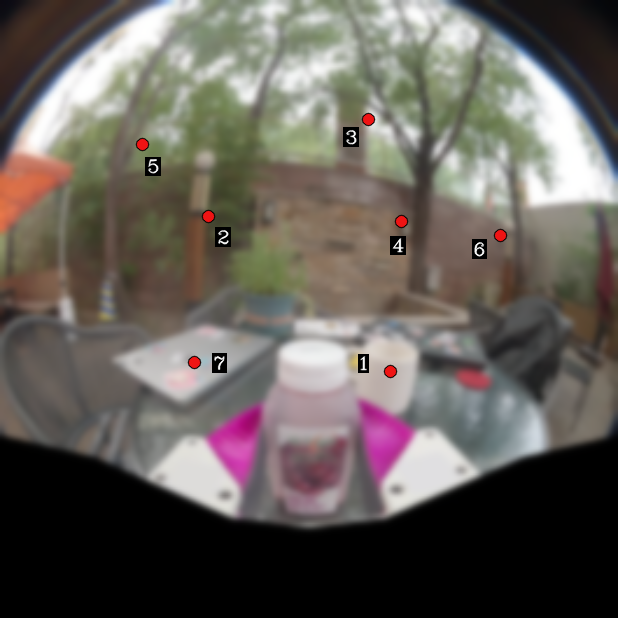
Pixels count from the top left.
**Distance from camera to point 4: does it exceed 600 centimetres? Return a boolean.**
False

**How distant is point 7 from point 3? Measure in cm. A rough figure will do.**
455 centimetres

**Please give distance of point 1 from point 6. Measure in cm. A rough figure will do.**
602 centimetres

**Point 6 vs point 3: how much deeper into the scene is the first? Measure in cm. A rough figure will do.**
93 centimetres

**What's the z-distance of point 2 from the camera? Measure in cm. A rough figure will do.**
254 centimetres

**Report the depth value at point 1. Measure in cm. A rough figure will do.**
32 centimetres

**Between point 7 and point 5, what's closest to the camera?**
Point 7

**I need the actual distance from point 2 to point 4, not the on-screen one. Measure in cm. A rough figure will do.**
299 centimetres

